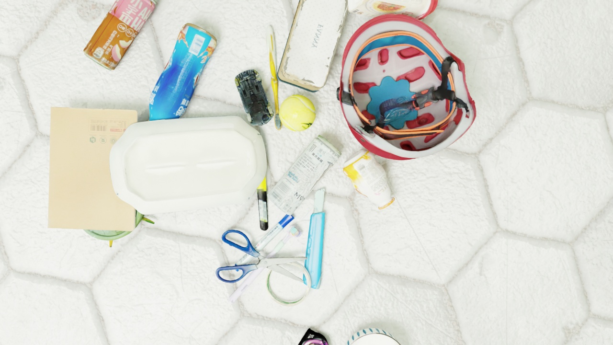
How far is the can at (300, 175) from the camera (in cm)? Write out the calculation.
Edge pixels: (330, 143), (276, 206)
Physical span ≈ 15.0 cm
Span in pixels = √((330 - 276)² + (206 - 143)²) = 83 px
Focal length ≈ 440 px
Depth = focal length × physical span / span in pixels = 440 × 15.0 / 83 = 79.5 cm
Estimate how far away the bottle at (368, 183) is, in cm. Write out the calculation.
Edge pixels: (353, 156), (390, 204)
Physical span ≈ 10.9 cm
Span in pixels = √((390 - 353)² + (204 - 156)²) = 61 px
Depth = focal length × physical span / span in pixels = 440 × 10.9 / 61 = 78.6 cm
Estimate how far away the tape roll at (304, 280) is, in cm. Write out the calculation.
Edge pixels: (266, 283), (311, 283)
Physical span ≈ 8.3 cm
Span in pixels = 311 - 266 = 45 px
Depth = focal length × physical span / span in pixels = 440 × 8.3 / 45 = 81.2 cm
